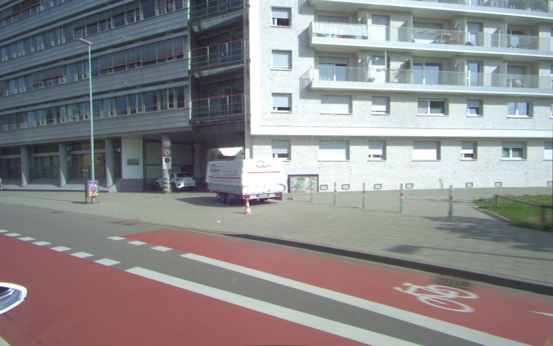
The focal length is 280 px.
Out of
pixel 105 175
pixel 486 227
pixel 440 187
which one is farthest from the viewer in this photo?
pixel 105 175

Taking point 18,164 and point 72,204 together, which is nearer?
point 72,204

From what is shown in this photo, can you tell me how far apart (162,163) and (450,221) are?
77.9 feet

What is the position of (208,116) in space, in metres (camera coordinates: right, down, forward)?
(-5.16, -4.43, 21.23)

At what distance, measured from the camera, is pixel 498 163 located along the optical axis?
863 inches

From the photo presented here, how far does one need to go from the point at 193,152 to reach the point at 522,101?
1095 inches

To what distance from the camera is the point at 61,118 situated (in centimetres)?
2479

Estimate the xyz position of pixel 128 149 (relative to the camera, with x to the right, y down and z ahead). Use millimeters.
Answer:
(-12600, -2370, 23981)

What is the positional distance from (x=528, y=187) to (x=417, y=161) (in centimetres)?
966

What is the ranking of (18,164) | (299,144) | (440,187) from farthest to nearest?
(18,164)
(440,187)
(299,144)

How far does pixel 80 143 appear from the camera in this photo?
25.8m

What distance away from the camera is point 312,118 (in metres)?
19.3

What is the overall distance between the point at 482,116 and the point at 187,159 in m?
25.0

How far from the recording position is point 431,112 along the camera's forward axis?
20854 mm

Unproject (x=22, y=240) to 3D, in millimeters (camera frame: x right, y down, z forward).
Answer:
(-6138, 1443, 6814)

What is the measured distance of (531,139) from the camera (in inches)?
878

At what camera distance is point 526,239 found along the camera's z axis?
5900 mm

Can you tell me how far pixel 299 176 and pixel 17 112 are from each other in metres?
28.4

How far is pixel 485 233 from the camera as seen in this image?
21.0 ft

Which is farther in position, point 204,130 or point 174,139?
point 174,139

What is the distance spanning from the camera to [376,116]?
19956 millimetres

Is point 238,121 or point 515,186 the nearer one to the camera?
point 238,121

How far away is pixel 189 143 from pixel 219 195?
1203cm
